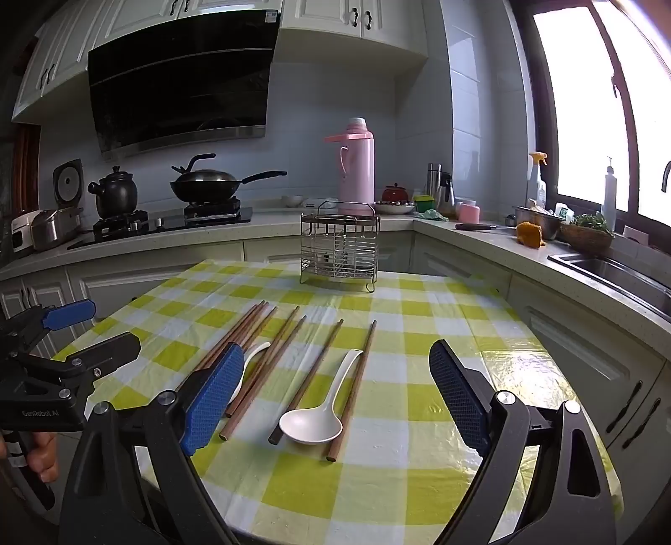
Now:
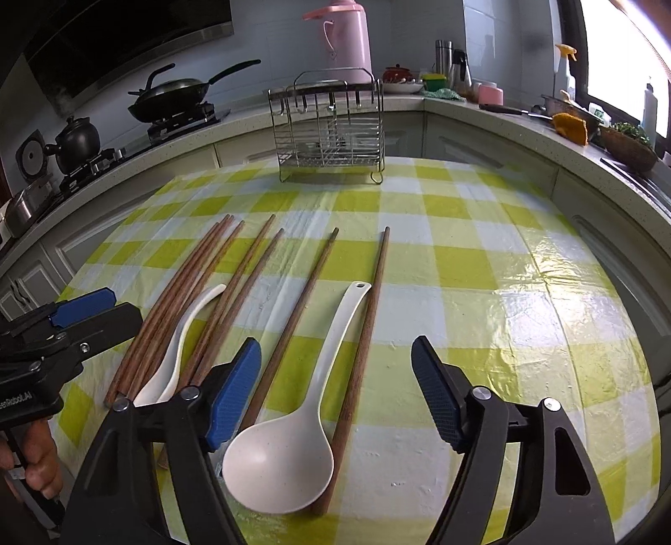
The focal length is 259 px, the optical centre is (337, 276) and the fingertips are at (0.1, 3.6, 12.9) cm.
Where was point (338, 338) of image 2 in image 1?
[343, 375]
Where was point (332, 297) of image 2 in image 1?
[339, 356]
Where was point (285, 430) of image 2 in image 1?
[313, 413]
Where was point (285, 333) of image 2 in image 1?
[311, 371]
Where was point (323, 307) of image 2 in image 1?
[334, 361]
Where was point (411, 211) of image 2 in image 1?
[391, 311]
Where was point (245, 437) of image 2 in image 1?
[290, 414]
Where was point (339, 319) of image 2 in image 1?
[343, 367]
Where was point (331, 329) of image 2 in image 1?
[338, 371]
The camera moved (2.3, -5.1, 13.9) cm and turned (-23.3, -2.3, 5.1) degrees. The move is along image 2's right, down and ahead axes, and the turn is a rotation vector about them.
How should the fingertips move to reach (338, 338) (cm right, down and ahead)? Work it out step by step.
Match in image 1: (343, 375)
Lens distortion: too large to triangulate
Depth by eye ≈ 17.7 cm
Right of the camera = (x - centre x) · depth / focal length = (338 - 337) · 17.7 / 259 = 0.1 cm
Down from the camera = (y - centre y) · depth / focal length = (338 - 276) · 17.7 / 259 = 4.2 cm
From the fingertips = (right, down, depth) - fingertips = (0.1, 4.2, 17.7) - (0.1, 3.6, 12.9) = (0.0, 0.6, 4.8) cm
Between the fingers? no
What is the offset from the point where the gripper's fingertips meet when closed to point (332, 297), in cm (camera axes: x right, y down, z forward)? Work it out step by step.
Match in image 1: (339, 356)
Lens distortion: too large to triangulate
Depth by eye ≈ 20.7 cm
Right of the camera = (x - centre x) · depth / focal length = (332 - 337) · 20.7 / 259 = -0.4 cm
Down from the camera = (y - centre y) · depth / focal length = (297 - 276) · 20.7 / 259 = 1.7 cm
From the fingertips = (right, down, depth) - fingertips = (-0.4, 1.7, 20.7) - (0.1, 3.6, 12.9) = (-0.5, -1.9, 7.8) cm
Between the fingers? no
